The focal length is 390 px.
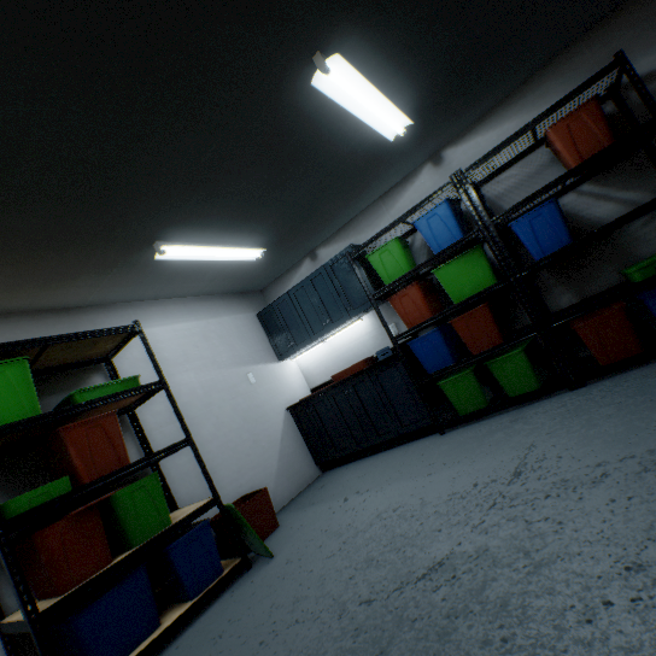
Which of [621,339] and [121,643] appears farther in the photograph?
[621,339]

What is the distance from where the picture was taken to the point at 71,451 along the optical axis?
223 centimetres

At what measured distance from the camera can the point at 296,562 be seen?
237 centimetres

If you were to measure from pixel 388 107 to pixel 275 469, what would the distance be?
3436 mm

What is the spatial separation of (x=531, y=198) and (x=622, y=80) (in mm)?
1203

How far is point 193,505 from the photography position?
9.09 feet

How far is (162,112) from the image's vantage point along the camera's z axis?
1944 mm

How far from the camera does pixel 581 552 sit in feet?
4.31

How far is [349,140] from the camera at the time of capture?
2.98m

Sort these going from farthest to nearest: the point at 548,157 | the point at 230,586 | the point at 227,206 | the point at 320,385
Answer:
1. the point at 320,385
2. the point at 548,157
3. the point at 227,206
4. the point at 230,586

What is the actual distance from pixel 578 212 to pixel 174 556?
4077 mm

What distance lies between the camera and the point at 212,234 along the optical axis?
3274 millimetres

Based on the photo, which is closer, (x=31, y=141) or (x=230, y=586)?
(x=31, y=141)

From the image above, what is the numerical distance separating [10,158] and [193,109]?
868 mm

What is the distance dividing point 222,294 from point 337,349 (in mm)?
1553

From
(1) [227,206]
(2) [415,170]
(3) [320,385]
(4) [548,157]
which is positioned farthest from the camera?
(3) [320,385]

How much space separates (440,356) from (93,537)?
296 centimetres

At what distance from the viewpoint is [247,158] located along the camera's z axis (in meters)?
2.59

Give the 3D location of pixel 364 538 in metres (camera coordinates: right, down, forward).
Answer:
(0.22, 1.25, 2.24)

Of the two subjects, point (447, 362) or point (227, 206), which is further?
point (447, 362)

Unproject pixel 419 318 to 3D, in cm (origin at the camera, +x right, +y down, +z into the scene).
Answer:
(86, -8, 370)

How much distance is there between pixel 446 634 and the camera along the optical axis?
123cm

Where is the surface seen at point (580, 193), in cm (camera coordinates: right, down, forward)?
(214, -113, 338)
